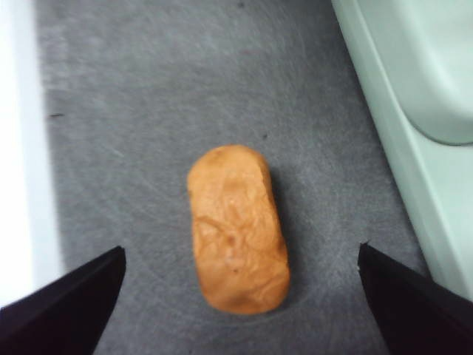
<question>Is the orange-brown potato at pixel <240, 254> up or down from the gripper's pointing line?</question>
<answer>Down</answer>
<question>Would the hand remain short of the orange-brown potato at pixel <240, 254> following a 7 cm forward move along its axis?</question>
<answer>No</answer>
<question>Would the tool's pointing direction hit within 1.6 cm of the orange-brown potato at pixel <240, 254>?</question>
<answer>No</answer>
